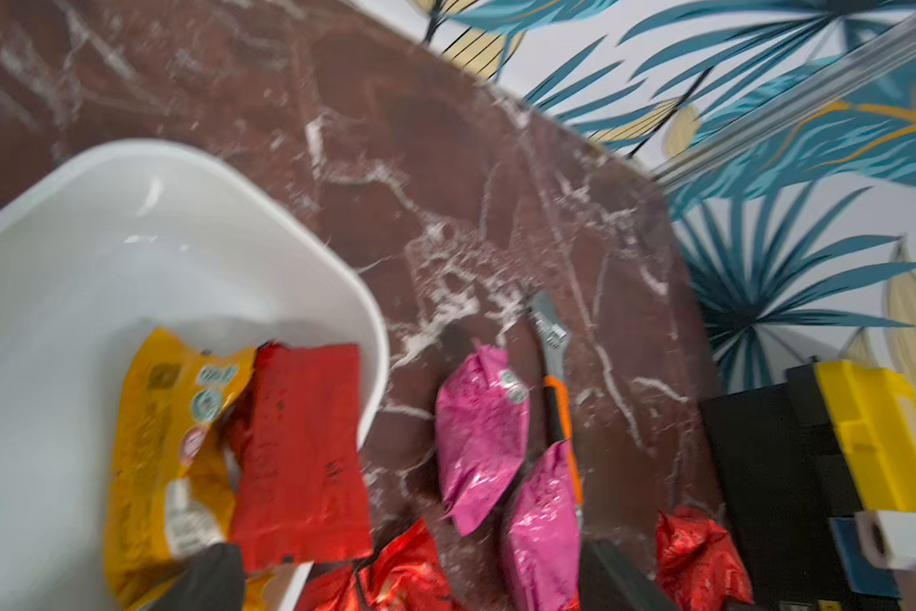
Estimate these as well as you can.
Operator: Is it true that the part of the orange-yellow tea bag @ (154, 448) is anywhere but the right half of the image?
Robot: Yes
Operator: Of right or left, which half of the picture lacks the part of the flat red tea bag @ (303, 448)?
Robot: Right
